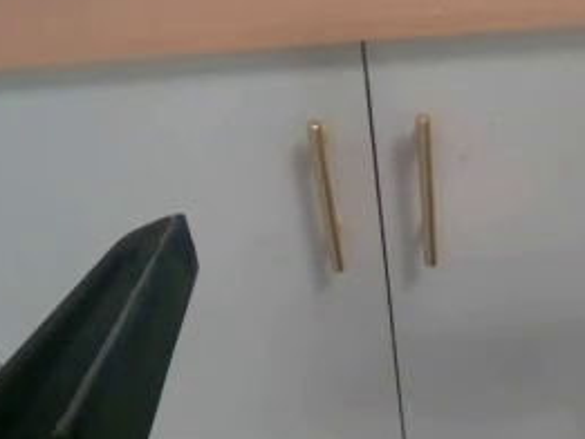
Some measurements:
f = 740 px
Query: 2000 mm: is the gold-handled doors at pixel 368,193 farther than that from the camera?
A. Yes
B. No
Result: B.
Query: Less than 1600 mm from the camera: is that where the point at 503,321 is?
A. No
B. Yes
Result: B.
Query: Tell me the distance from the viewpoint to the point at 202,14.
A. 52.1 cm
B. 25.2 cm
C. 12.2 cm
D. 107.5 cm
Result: A.
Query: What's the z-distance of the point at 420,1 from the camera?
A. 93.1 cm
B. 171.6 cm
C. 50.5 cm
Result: C.
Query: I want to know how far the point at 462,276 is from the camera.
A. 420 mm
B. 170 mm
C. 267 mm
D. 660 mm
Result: D.
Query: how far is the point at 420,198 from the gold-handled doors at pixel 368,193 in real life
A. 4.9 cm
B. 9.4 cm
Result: A.
